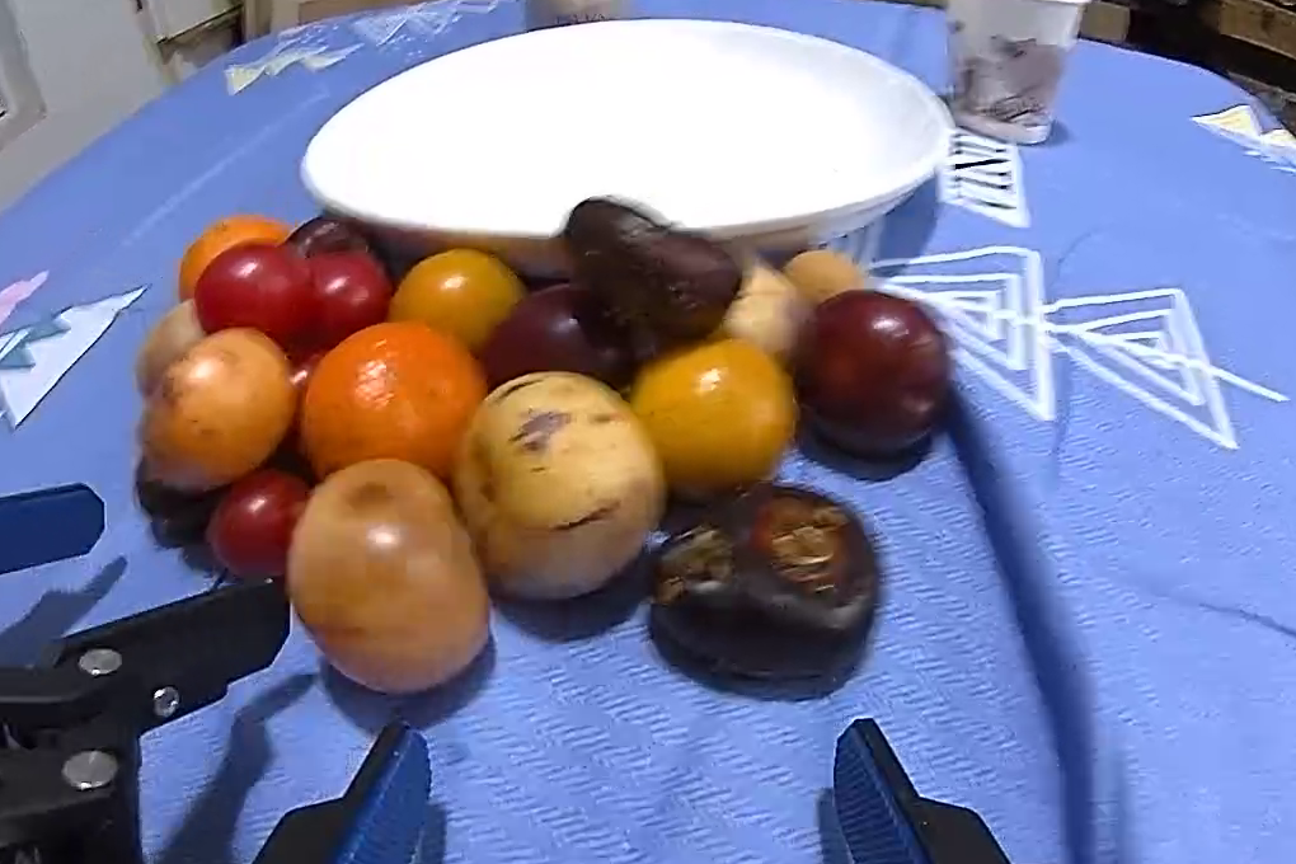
Which side of the dark brown fruit located at <873, 353> would you tap to send it toward the middle of the picture, left or right? -> Right.
Applying a synthetic depth-of-field filter focused right near the lens, which would lose less detail, the paper cup or the dark brown fruit located at <873, 353>? -> The dark brown fruit.
If the robot clears objects from right to left in the image, which does it pick first, the dark wrinkled fruit located at <768, 588> or the paper cup? -> The paper cup.
Which side of the paper cup needs a block so the dark wrinkled fruit located at <768, 588> can't slide sideways into it, right or left, from the camera's view? -> Left.
If a ripple spread out evenly in all directions from the camera, which object would it pass first, the dark wrinkled fruit located at <768, 588> or the paper cup? -> The dark wrinkled fruit.
